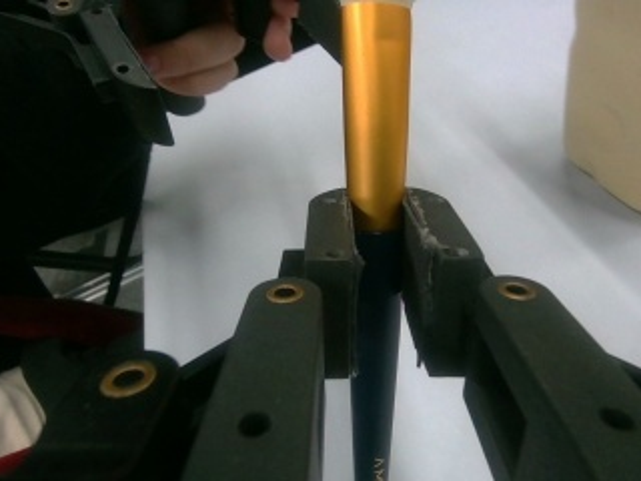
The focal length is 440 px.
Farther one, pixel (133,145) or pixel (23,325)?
pixel (23,325)
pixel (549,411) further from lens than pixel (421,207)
no
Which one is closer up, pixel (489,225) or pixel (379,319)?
pixel (379,319)
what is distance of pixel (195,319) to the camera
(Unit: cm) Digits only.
28.0
